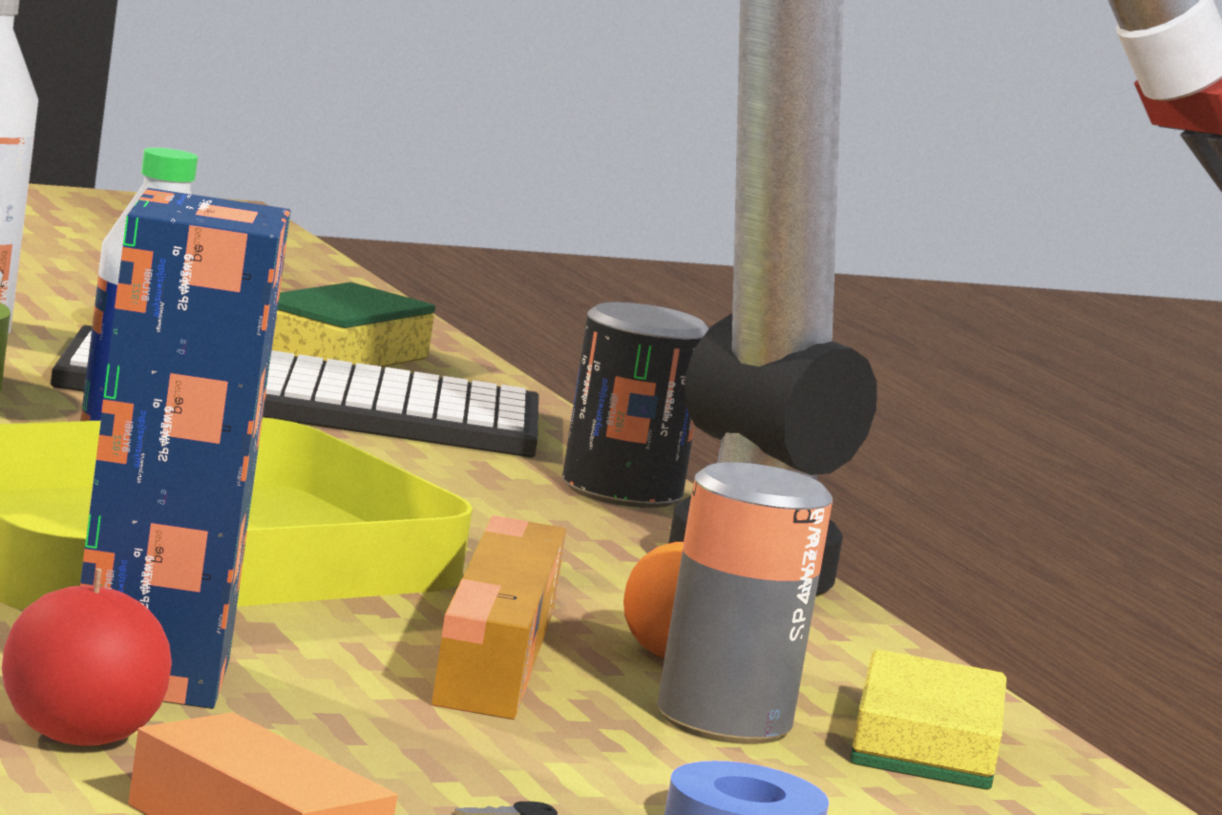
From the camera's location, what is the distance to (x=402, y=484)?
1824 mm

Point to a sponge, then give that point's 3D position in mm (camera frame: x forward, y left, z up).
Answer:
(930, 720), at (1566, -150, -147)

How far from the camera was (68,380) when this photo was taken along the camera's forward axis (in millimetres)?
2050

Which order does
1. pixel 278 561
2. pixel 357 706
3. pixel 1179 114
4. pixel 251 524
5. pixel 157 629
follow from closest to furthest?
pixel 157 629, pixel 357 706, pixel 278 561, pixel 251 524, pixel 1179 114

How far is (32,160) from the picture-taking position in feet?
11.367

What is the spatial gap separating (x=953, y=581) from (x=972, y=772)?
10.621 feet

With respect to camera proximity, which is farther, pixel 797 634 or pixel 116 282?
pixel 116 282

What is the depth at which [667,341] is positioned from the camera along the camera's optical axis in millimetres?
1962

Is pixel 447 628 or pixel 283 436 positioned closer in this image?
pixel 447 628

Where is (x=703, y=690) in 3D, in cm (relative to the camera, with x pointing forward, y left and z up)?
(157.1, -4.3, -13.3)

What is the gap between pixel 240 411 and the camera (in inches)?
58.17

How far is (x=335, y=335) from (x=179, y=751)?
872mm

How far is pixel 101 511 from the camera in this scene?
1.486 m

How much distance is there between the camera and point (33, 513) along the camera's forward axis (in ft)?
5.781

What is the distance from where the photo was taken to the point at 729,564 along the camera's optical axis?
1.557 m

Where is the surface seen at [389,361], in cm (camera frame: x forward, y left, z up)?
(225.5, 14.9, 3.1)

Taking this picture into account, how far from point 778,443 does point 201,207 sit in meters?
0.431

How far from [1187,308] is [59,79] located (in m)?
4.387
